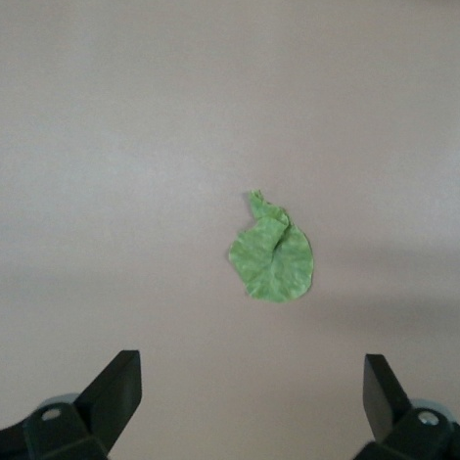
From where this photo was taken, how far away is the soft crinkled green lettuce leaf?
About 50.3 centimetres.
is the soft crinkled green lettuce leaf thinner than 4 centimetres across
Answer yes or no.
No.
